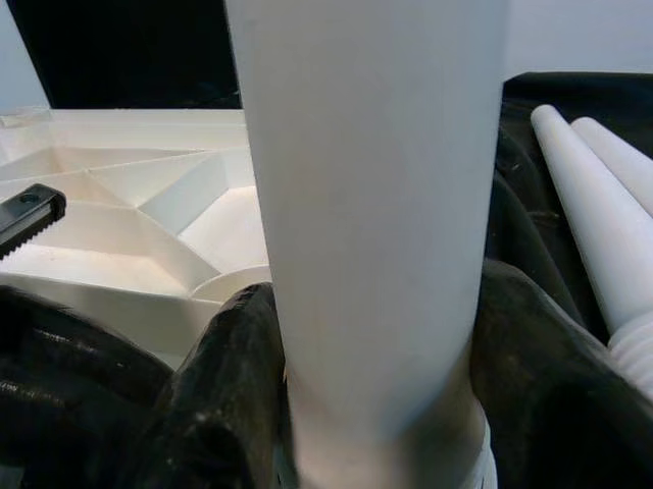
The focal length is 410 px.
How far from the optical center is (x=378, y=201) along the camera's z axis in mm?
54

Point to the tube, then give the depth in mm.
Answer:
(366, 203), 55 mm

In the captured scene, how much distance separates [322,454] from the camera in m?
0.071

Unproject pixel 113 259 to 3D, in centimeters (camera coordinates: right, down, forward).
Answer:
(-12.2, 1.0, 23.0)

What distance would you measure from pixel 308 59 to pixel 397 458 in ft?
0.210

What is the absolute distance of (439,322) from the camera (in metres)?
0.062

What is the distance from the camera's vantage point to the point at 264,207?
6.1 cm

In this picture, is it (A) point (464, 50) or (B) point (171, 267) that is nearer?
(A) point (464, 50)

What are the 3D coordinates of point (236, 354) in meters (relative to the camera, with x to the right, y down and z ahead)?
(-0.015, 0.018, 0.065)

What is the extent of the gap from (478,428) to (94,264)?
21.8 cm

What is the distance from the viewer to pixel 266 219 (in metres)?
0.062

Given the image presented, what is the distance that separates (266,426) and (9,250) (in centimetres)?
9.9

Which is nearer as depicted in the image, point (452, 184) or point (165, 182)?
point (452, 184)

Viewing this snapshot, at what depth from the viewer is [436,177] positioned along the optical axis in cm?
5.4

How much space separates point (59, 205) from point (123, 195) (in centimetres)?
13.6

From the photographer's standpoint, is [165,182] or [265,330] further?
[165,182]

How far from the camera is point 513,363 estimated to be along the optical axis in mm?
60

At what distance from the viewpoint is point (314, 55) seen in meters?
0.050
